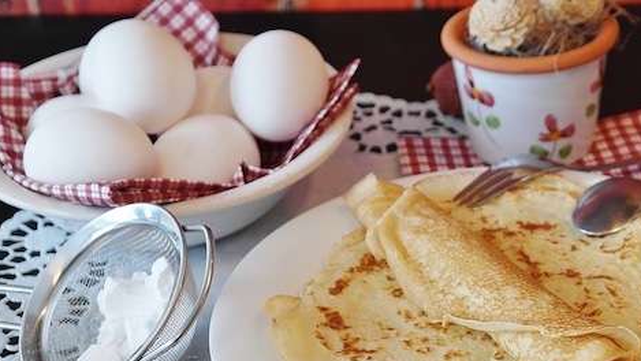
(1) what is distance of the white egg near (88, 148) to the camera
Report lengths in inches.
Solution: 28.8 inches
(2) how long the white egg near (88, 148) is (inches)?
Solution: 2.3 inches
